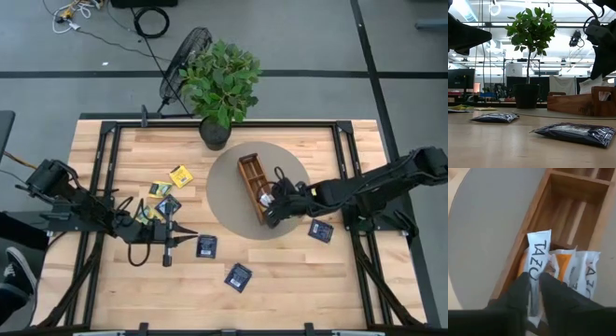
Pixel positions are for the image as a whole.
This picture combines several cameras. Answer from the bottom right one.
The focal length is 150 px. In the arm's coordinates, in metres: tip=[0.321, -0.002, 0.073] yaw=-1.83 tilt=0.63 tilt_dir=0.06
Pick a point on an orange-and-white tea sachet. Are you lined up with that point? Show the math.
Orange-and-white tea sachet: pixel (563, 264)
Where the gripper would land, going straight down: (545, 283)
Error right in the picture: about 0.020 m
Error up in the picture: about 0.011 m
Picture right, in the arm's axes = (cos(yaw), sin(yaw)) = (cos(-1.83), sin(-1.83)) = (-0.256, -0.967)
Picture up, in the arm's axes = (-sin(yaw), cos(yaw)) = (0.967, -0.256)
Move = error right * picture right + error up * picture up = 0.020 * (-0.256, -0.967) + 0.011 * (0.967, -0.256) = (0.006, -0.022) m
Goal = tip + move = (0.321, -0.002) + (0.006, -0.022) = (0.327, -0.024) m
Length of the move = sqrt(0.006^2 + (-0.022)^2) = 0.023 m
Lined up (within 0.02 m)? 0.023 >= 0.02, so no
